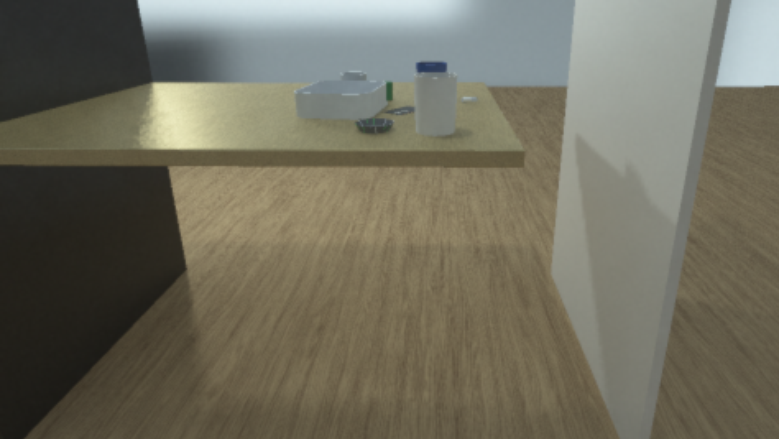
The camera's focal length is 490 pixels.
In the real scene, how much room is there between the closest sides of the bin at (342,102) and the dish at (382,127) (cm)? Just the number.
6.3
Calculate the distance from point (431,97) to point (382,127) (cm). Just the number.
10.4
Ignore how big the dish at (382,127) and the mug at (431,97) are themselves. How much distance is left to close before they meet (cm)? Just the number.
4.0
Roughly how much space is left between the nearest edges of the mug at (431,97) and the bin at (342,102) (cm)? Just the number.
11.5
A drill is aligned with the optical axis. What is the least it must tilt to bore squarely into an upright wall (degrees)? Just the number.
24
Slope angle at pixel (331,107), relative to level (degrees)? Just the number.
90
